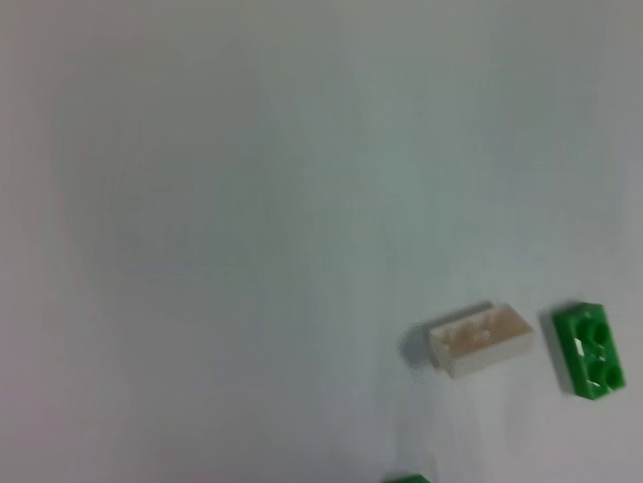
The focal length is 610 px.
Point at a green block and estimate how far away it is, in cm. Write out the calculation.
Pixel: (581, 324)
Endpoints: (575, 306), (603, 395)
Apparent span = √((603 - 575)² + (395 - 306)²) = 93 px
Real span ≈ 3.3 cm
Depth = focal length × real span / apparent span = 610 × 3.3 / 93 = 21.6 cm
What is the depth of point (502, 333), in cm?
20.5
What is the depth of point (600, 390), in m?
0.222
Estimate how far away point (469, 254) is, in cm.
22.0
